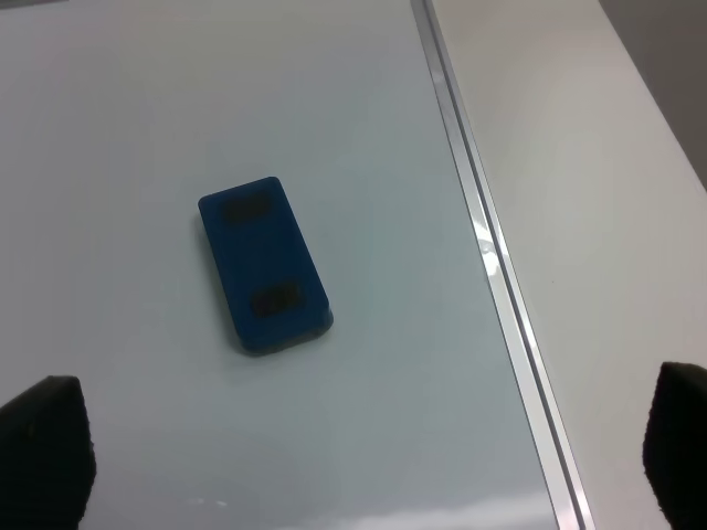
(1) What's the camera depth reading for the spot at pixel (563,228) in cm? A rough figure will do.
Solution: The camera is 44 cm from the spot at pixel (563,228).
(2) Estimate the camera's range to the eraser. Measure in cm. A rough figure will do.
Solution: Roughly 40 cm from the viewpoint.
